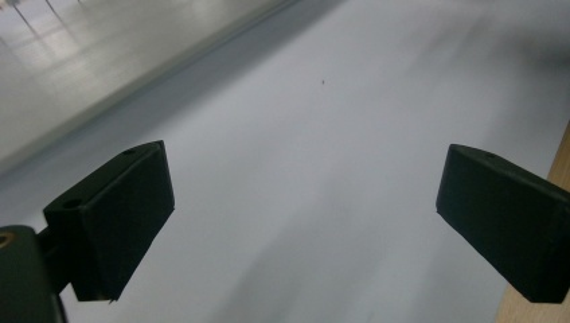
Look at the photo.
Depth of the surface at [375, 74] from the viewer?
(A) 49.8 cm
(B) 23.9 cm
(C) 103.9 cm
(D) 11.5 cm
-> (B)
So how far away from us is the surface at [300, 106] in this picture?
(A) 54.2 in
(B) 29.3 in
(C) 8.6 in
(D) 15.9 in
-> (C)
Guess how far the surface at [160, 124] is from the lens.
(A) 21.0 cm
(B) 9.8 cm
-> (A)
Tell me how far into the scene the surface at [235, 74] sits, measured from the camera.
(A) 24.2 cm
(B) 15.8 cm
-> (A)
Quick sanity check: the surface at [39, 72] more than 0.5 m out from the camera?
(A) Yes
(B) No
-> (B)
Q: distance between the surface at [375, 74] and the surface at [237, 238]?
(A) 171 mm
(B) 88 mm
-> (A)
